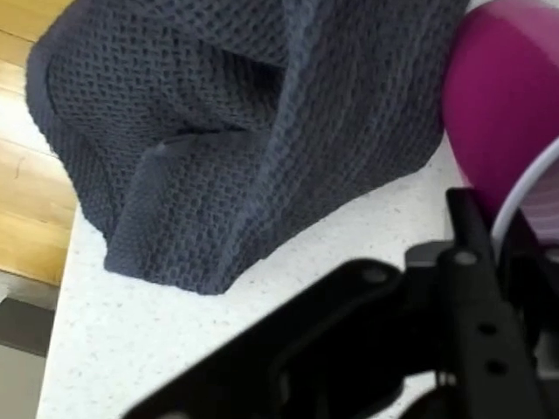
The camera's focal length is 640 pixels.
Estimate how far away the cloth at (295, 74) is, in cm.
23.9
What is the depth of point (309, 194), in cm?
23.9
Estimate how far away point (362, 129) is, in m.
0.223
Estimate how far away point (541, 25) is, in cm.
19.3
